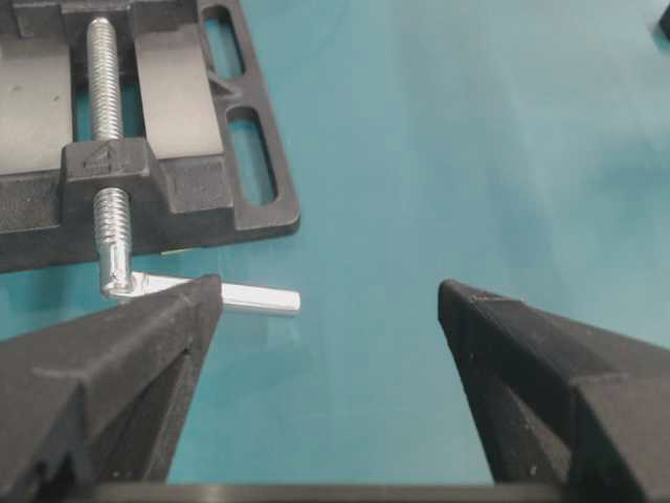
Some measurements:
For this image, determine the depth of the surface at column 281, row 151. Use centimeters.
34.5 cm

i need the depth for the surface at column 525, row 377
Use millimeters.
115 mm

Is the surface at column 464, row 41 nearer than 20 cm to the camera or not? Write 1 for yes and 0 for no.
0

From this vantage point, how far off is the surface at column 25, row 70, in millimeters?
329 mm

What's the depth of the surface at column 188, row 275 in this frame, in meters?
0.305 m

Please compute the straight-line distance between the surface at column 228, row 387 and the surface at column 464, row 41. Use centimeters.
28.2 cm

